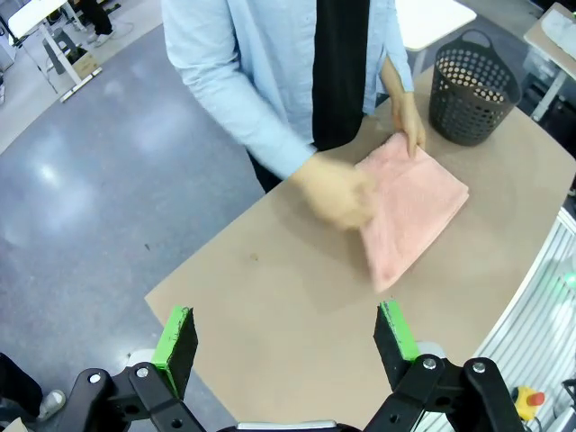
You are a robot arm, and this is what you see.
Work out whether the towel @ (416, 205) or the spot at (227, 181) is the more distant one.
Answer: spot at (227, 181)
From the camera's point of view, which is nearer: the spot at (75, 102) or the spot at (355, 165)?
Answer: spot at (355, 165)
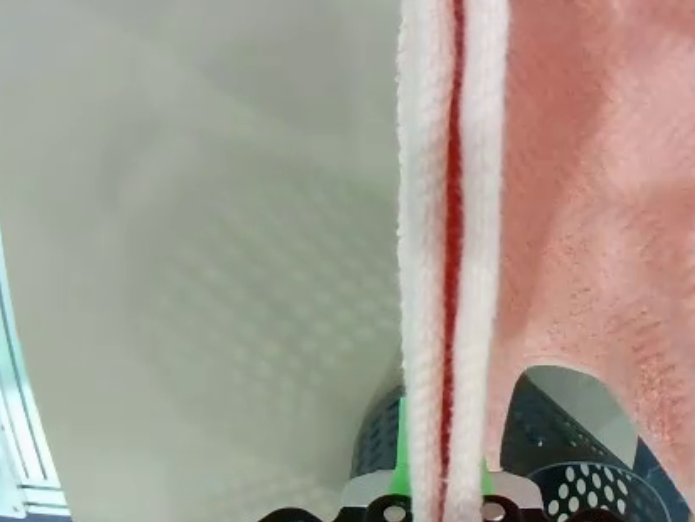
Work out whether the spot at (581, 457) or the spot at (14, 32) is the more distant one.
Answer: spot at (14, 32)
